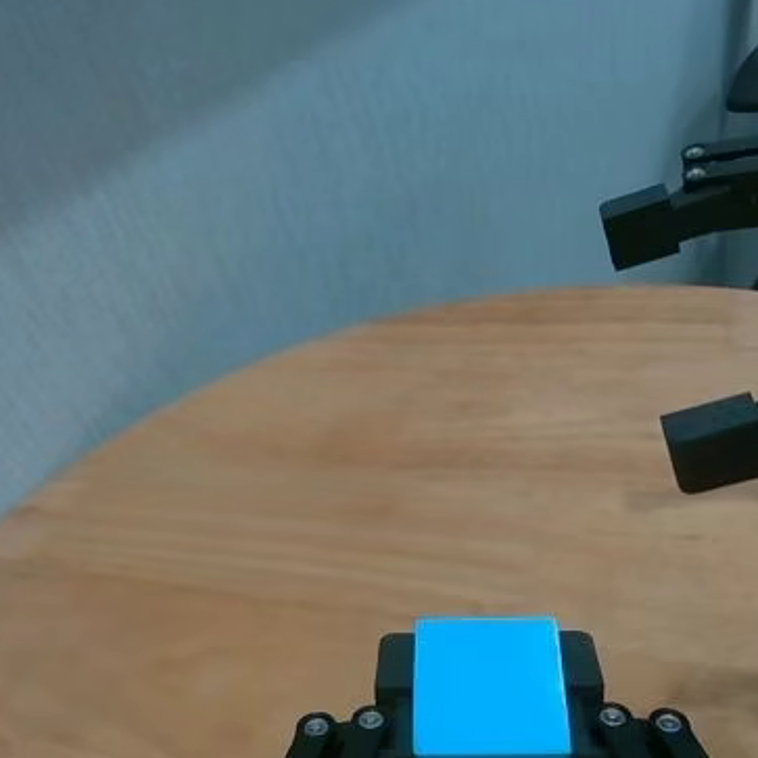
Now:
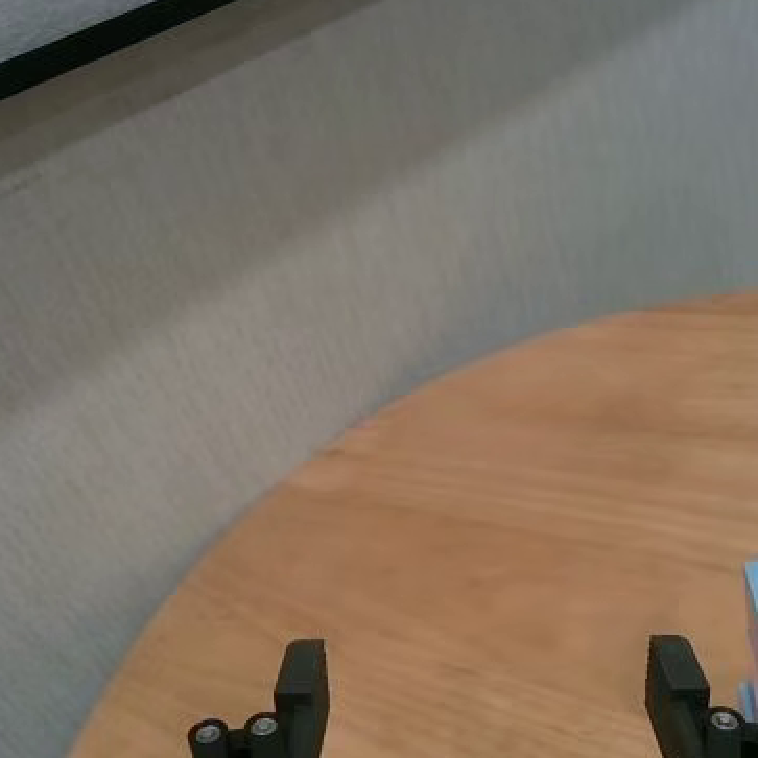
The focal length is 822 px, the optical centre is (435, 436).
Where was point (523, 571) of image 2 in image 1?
[222, 644]
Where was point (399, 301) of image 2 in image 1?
[97, 329]
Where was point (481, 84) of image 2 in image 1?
[172, 78]
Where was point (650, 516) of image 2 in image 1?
[364, 565]
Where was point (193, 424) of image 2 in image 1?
out of view
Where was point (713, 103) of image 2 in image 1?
[457, 93]
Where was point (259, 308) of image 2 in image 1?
out of view
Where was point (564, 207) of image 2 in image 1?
[296, 210]
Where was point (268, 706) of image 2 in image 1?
out of view
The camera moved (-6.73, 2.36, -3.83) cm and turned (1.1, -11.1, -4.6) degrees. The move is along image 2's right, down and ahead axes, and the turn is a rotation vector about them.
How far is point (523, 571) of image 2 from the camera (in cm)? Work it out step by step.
In image 1: (222, 644)
Lens distortion: small
Without the rotation = (222, 644) rotated by (-1.1, 11.1, 4.6) degrees = (369, 643)
Parallax in x = 369 − 523 = -154 px
Pixels from centre = 369 − 435 = -66 px
Depth = (focal length × move right − pixels from centre × move ahead) ÷ parallax = (822 × (-6.73) − (-66) × (-3.83)) ÷ (-154) = (-5532.06 − 252.78) ÷ (-154) = -5784.84 ÷ (-154) = 37.6 cm
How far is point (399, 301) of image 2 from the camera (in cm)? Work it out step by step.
In image 1: (97, 329)
Lens distortion: small
Without the rotation = (97, 329) rotated by (-1.1, 11.1, 4.6) degrees = (280, 332)
Parallax in x = 280 − 399 = -119 px
Pixels from centre = 280 − 435 = -155 px
Depth = (focal length × move right − pixels from centre × move ahead) ÷ parallax = (822 × (-6.73) − (-155) × (-3.83)) ÷ (-119) = (-5532.06 − 593.65) ÷ (-119) = -6125.71 ÷ (-119) = 51.5 cm
